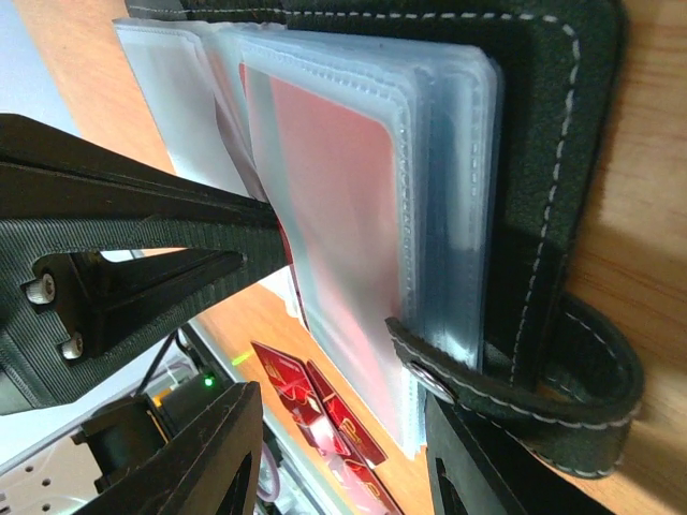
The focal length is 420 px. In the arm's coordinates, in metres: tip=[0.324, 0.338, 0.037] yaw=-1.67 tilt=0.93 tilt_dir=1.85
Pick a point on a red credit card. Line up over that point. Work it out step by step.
Red credit card: at (290, 380)
Spot straight below the gripper: (380, 375)
Offset right in the image ~ -0.079 m
Offset up in the image ~ -0.121 m
Image right, in the arm's axes = (cos(yaw), sin(yaw)) = (cos(-1.67), sin(-1.67)) = (-0.099, -0.995)
Image up, in the arm's axes = (-sin(yaw), cos(yaw)) = (0.995, -0.099)
Move = offset right * image right + offset up * image up = -0.079 * (-0.099, -0.995) + (-0.121) * (0.995, -0.099) = (-0.113, 0.091) m
Goal = tip + move = (0.324, 0.338) + (-0.113, 0.091) = (0.211, 0.429) m
Length of the move = sqrt((-0.113)**2 + 0.091**2) = 0.145 m
Lined up already (within 0.02 m)? 0.145 >= 0.02, so no
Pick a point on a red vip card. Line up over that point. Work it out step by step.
Red vip card: at (347, 423)
Spot straight below the gripper: (380, 375)
Offset right in the image ~ -0.032 m
Offset up in the image ~ -0.097 m
Image right, in the arm's axes = (cos(yaw), sin(yaw)) = (cos(-1.67), sin(-1.67)) = (-0.099, -0.995)
Image up, in the arm's axes = (-sin(yaw), cos(yaw)) = (0.995, -0.099)
Move = offset right * image right + offset up * image up = -0.032 * (-0.099, -0.995) + (-0.097) * (0.995, -0.099) = (-0.093, 0.041) m
Goal = tip + move = (0.324, 0.338) + (-0.093, 0.041) = (0.231, 0.379) m
Length of the move = sqrt((-0.093)**2 + 0.041**2) = 0.102 m
Lined up already (within 0.02 m)? 0.102 >= 0.02, so no
